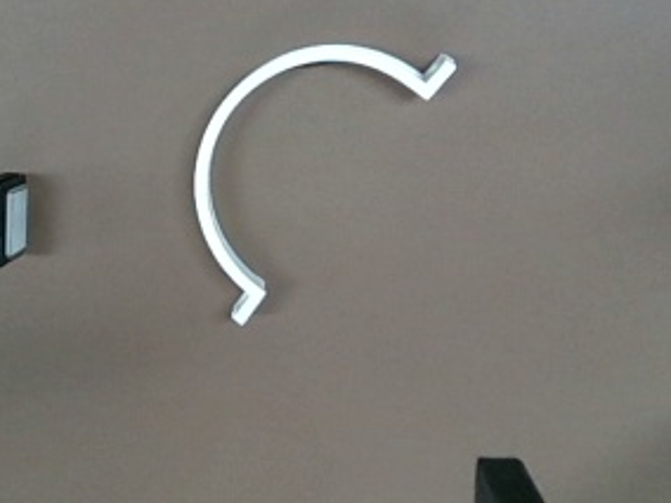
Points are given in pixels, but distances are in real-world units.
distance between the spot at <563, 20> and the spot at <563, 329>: 7 in
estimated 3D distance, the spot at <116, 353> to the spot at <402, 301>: 7 in
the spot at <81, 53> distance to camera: 20 in
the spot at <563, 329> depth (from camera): 23 in
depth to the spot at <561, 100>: 21 in
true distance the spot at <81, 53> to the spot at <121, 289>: 6 in
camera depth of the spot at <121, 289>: 22 in
